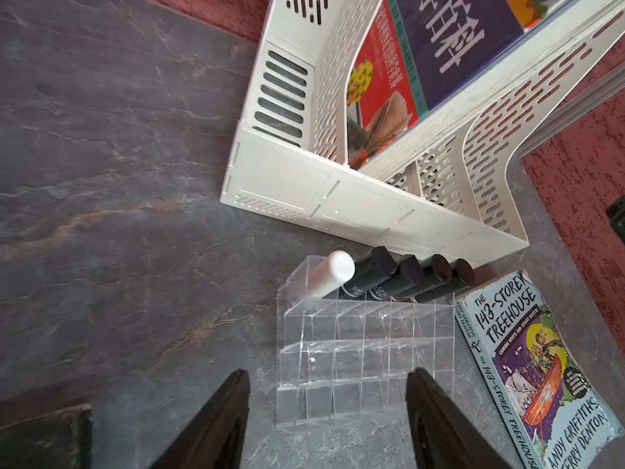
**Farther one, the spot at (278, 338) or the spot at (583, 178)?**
The spot at (583, 178).

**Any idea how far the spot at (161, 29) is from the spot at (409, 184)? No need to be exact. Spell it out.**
Thirty-two centimetres.

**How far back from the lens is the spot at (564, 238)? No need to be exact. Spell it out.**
Fifty-nine centimetres.

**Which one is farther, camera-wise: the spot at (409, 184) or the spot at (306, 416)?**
The spot at (409, 184).

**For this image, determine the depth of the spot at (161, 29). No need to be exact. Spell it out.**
Thirty centimetres.

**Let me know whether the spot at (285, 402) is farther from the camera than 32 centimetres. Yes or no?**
No.

